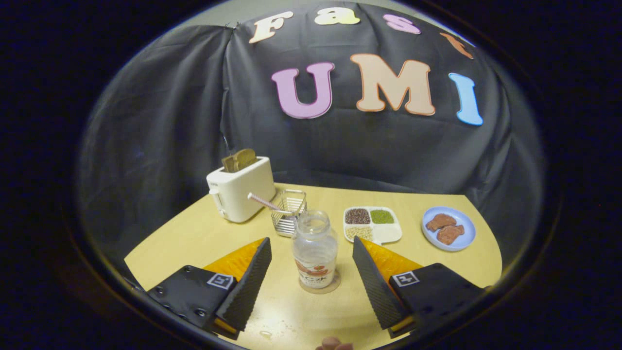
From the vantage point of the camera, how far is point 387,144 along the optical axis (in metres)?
0.608

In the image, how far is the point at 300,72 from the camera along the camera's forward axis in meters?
0.577

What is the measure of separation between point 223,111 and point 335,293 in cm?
114.6

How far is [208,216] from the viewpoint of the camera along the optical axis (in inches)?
18.49

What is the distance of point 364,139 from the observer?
0.638m

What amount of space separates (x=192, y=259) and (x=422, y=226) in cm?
64.8

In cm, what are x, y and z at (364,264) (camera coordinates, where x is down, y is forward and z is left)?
(7.6, 10.7, -4.0)

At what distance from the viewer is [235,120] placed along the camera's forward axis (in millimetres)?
852

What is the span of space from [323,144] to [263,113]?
15.67 inches

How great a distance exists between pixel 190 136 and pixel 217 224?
64.5 cm

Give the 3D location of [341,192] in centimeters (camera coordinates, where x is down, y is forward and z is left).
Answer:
(4.6, 57.2, -9.8)

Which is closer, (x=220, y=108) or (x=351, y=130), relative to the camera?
(x=351, y=130)

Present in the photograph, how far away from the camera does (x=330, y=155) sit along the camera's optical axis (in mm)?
739

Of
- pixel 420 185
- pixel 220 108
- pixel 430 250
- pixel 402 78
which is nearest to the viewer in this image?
pixel 430 250

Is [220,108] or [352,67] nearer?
[352,67]

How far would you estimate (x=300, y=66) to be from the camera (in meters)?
0.558

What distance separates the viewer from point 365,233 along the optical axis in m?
0.358

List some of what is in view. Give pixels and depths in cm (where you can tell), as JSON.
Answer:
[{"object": "red-and-white label", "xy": [316, 272], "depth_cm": 19.4}, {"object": "wire basket", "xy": [289, 211]}, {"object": "striped straw", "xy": [265, 202], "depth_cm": 33.8}, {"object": "thin round coaster", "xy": [323, 290], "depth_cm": 23.9}, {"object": "pale wooden bench", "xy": [194, 238], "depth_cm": 36.9}]
